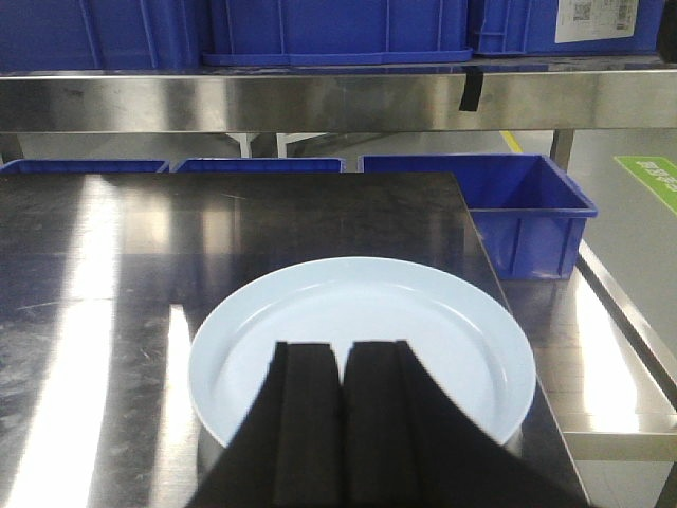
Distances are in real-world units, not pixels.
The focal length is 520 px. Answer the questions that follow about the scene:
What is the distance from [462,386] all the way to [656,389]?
67.5 centimetres

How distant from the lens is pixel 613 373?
32.46 inches

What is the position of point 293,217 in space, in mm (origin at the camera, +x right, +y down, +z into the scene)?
(-41, -18, 480)

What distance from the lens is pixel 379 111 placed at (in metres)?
0.539

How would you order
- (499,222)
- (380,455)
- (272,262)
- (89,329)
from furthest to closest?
(499,222), (272,262), (89,329), (380,455)

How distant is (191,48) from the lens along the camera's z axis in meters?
0.637

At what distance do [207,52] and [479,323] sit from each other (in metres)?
0.530

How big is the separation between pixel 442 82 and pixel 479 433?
48.2 centimetres

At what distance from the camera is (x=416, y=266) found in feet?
1.158

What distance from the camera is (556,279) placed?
104.7 cm

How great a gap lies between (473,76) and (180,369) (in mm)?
386

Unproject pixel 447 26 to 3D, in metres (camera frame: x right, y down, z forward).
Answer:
(0.138, -0.265, 0.667)

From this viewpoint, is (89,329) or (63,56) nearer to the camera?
(89,329)

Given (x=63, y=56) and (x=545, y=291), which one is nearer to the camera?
(x=63, y=56)

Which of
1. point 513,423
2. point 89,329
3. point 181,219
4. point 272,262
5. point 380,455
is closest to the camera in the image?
point 380,455

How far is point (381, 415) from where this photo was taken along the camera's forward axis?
0.089m

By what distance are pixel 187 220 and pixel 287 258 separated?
12.1 cm

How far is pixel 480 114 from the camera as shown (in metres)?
0.535

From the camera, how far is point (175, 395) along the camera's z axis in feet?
0.937

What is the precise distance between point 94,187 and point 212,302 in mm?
269

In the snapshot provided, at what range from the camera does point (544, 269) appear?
1038 millimetres

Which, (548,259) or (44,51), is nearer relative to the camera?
(44,51)

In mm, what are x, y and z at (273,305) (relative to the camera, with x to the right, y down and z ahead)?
(-42, 45, 345)
